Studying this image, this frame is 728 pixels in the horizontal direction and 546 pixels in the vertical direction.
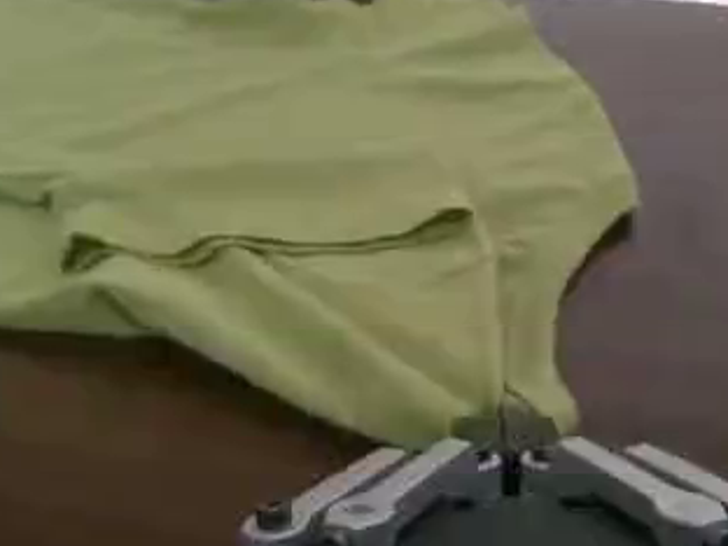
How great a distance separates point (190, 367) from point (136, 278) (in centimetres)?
4.3

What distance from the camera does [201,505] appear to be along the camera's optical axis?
0.785 feet

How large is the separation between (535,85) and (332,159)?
0.485 ft

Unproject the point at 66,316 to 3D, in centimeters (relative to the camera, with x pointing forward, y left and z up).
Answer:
(30.6, 11.1, -1.6)

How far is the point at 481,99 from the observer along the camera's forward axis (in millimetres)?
448

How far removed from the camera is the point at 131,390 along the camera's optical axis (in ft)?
0.91

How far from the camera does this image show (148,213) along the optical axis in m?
0.36

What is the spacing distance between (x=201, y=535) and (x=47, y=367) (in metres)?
0.10

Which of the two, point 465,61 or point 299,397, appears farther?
point 465,61

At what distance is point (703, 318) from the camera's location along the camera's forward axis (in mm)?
292

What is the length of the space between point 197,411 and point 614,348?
0.500ft

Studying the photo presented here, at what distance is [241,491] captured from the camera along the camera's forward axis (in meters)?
0.24

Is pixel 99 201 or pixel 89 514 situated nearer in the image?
pixel 89 514

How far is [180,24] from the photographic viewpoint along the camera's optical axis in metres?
0.55

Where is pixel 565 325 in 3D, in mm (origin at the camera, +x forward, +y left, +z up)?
(291, -79, -21)

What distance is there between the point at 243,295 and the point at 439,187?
11.1cm

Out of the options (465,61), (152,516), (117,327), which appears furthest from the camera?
(465,61)

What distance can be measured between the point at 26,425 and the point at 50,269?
0.273ft

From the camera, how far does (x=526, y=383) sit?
26.6cm

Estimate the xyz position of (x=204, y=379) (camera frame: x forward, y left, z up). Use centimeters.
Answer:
(28.4, 5.6, -3.8)

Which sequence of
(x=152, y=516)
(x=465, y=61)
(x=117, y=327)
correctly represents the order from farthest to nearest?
(x=465, y=61) > (x=117, y=327) > (x=152, y=516)

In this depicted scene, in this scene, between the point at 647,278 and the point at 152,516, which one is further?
the point at 647,278

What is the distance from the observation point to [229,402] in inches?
10.76
